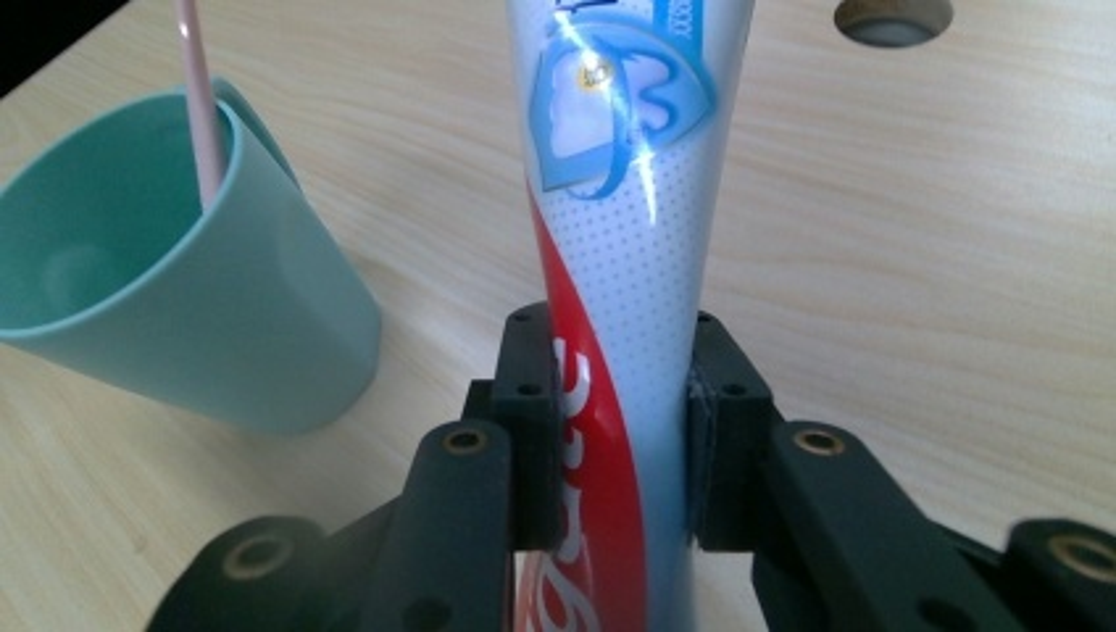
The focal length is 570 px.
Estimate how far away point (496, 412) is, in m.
0.075
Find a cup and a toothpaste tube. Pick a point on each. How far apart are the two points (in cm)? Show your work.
Cup: pixel (206, 309), depth ≈ 14.9 cm
Toothpaste tube: pixel (625, 61), depth ≈ 7.5 cm
Difference across the image ≈ 10.6 cm
Depth difference = 14.9 - 7.5 = 7.4 cm
Total distance = √(difference across the image² + depth difference²) = √(10.6² + 7.4²) = 12.9 cm
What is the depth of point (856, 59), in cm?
25.6
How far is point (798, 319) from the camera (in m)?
0.201
